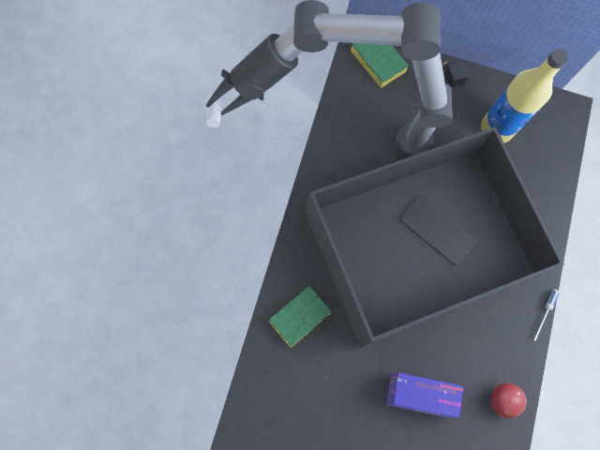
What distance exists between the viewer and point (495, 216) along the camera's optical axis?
4.547 feet

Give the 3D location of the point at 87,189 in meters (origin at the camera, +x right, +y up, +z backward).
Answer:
(-0.682, 0.113, -2.116)

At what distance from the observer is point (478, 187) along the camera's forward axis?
1.40 meters

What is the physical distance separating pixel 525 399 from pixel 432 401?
0.605ft

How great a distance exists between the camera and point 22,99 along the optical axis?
7.164 feet

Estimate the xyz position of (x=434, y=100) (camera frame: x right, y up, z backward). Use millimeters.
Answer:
(239, 221, -1173)

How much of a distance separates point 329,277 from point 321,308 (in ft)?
0.25

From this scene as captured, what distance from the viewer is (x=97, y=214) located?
2.10 m

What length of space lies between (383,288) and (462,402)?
26.7cm

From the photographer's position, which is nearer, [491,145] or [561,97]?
[491,145]

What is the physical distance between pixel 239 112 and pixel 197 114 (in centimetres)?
14.1

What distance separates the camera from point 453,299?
1.33 meters

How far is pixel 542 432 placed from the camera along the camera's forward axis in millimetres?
2010

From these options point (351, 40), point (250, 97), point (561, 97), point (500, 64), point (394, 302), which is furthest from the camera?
point (500, 64)

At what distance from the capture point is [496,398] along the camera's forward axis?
124.2 centimetres

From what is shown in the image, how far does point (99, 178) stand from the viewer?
6.985 feet
